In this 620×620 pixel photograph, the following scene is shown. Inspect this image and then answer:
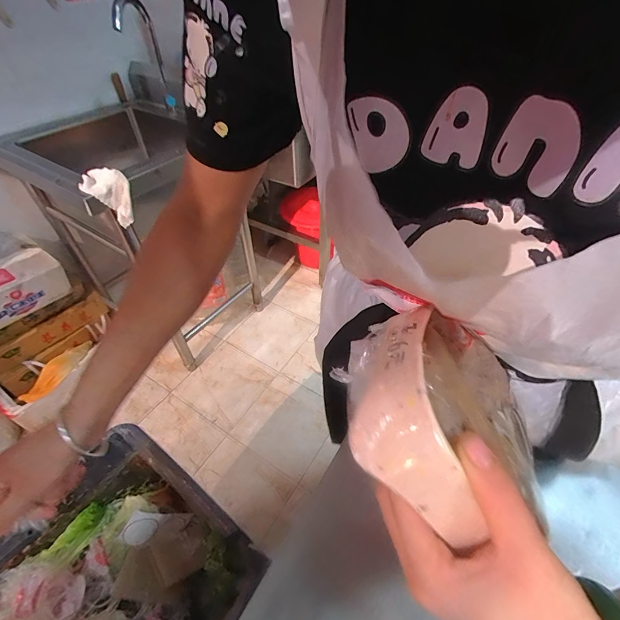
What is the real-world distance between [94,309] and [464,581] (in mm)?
1384

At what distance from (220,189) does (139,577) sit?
0.60 m

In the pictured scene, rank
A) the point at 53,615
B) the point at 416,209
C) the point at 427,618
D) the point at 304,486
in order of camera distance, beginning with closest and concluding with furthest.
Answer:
the point at 416,209 < the point at 427,618 < the point at 53,615 < the point at 304,486

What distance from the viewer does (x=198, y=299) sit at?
13.36 inches

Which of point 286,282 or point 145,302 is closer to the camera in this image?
point 145,302

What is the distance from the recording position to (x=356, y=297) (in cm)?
34.9

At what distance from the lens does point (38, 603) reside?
0.47 m

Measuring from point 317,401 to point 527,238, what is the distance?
1.14 m

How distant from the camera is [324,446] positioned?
1.12 metres

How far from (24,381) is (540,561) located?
1.39 m

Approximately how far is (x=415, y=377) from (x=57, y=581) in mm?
632

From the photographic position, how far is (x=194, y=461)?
1.08m

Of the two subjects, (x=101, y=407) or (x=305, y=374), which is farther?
(x=305, y=374)

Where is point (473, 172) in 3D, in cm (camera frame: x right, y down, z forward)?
(7.6, -6.4, 15.8)

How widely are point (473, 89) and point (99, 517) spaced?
749 mm

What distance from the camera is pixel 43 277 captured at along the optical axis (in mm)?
1003

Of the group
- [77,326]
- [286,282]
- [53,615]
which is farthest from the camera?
[286,282]

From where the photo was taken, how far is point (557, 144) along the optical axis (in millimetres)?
129

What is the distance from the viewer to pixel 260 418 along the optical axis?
1.20 meters

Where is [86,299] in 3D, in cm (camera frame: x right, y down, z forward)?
(-78.9, -3.9, 119.8)

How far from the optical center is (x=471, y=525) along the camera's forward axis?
161 millimetres

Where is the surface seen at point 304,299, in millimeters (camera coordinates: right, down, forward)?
(-25, -52, 1595)
